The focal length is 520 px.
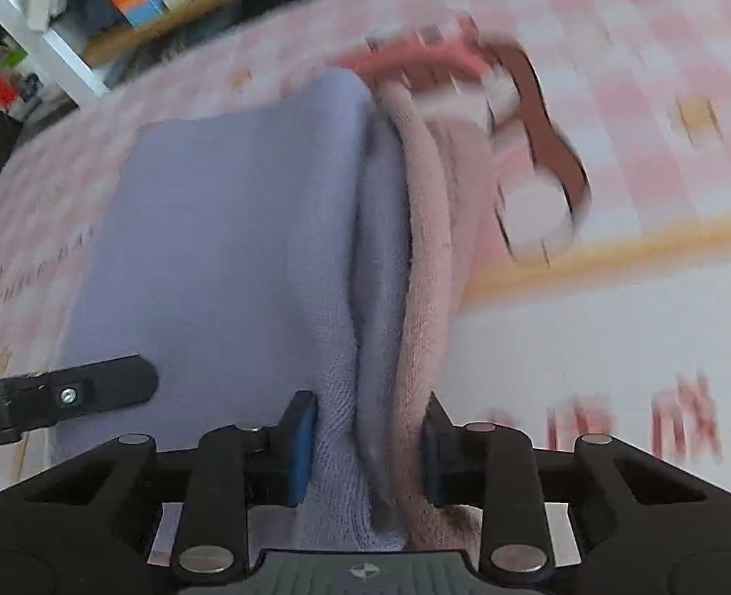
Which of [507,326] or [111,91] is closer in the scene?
[507,326]

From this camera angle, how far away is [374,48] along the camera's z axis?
1.115 ft

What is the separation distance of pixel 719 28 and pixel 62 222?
513 millimetres

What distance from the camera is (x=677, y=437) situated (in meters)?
0.155

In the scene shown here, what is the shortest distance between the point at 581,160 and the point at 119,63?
0.562 m

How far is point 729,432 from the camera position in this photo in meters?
0.146

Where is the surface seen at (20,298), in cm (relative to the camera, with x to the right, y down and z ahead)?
(-29.2, 0.4, 38.4)

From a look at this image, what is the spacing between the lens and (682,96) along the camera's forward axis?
217 mm

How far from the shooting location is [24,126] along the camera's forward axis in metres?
0.645

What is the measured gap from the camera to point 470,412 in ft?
0.629

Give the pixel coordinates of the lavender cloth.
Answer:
[223, 245]

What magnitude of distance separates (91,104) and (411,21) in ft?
1.333

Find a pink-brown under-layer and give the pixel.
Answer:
[436,202]

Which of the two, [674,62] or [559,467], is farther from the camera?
[674,62]

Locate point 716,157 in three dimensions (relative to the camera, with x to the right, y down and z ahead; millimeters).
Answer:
(157, -61, 195)

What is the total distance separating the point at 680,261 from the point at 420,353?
12.3cm

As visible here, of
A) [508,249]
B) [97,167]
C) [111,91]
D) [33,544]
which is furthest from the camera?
[111,91]

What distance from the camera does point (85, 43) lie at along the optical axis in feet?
1.774

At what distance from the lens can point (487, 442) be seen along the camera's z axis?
0.308 ft
